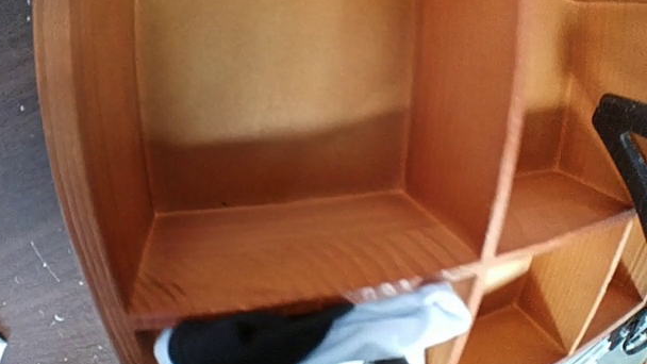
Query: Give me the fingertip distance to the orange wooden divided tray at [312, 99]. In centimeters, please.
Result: 7.2 cm
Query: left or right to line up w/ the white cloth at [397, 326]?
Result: right
